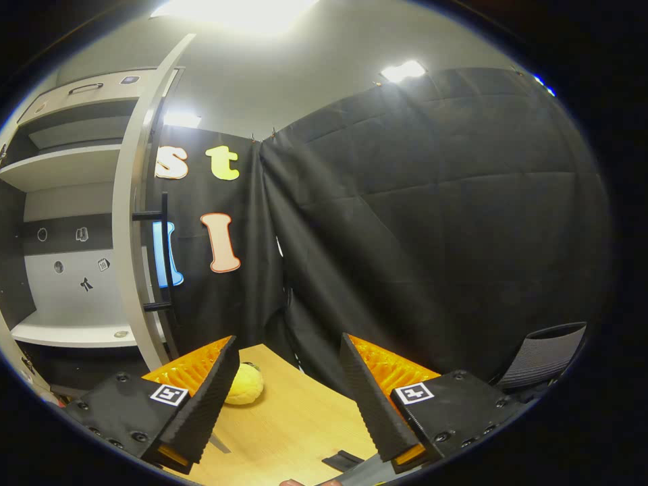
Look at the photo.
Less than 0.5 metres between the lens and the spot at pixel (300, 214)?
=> No
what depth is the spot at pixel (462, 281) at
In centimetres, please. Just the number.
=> 54.9
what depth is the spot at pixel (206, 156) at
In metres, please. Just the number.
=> 0.938
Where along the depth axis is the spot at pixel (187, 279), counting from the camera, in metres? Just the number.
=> 0.712
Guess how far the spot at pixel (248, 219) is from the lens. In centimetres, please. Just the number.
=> 104.4
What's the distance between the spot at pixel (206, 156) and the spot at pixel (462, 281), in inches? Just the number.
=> 50.4
